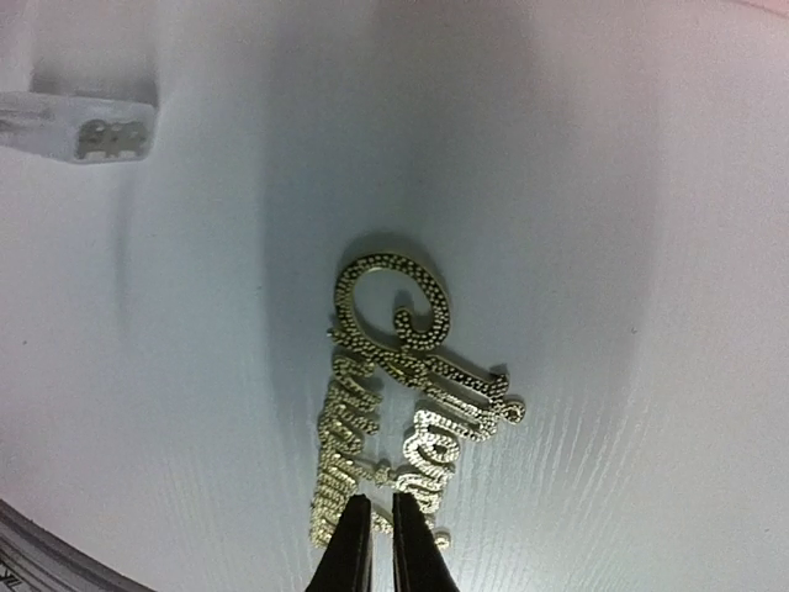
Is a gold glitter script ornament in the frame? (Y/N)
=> Y.
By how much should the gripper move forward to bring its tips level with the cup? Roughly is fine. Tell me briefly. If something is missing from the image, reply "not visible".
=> not visible
